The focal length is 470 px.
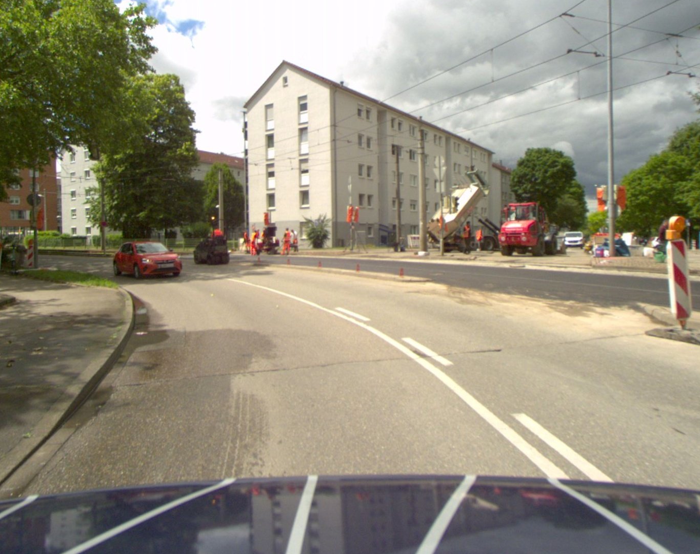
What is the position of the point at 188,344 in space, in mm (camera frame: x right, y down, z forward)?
(-2621, 1073, 7376)

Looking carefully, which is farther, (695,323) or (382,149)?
(382,149)

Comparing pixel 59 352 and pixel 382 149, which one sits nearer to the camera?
pixel 59 352

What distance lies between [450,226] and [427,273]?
12.8 m

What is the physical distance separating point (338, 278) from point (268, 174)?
29.5m

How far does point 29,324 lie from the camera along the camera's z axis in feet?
27.2

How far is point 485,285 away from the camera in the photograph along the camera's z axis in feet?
43.9

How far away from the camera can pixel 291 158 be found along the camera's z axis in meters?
41.2

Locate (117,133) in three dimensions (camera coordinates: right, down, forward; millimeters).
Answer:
(-14406, -8849, 27111)

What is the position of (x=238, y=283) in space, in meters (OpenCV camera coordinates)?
(-3.95, 0.18, 15.94)

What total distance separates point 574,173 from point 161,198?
5958 centimetres

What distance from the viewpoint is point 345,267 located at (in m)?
20.1

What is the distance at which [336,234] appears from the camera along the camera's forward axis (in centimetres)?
3969

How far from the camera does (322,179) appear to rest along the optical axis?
1550 inches

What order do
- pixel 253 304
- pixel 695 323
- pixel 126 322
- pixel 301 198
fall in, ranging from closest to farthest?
pixel 695 323 → pixel 126 322 → pixel 253 304 → pixel 301 198

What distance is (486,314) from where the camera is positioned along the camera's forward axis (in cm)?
905

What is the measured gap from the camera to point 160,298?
12879 mm

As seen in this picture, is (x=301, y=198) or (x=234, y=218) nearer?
(x=301, y=198)

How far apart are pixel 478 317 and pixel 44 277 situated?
16.0 meters

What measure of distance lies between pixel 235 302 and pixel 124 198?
4180cm

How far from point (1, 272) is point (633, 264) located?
26.2m

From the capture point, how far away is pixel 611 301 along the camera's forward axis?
10065 millimetres

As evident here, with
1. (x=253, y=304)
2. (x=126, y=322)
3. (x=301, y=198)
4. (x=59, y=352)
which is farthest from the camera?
(x=301, y=198)
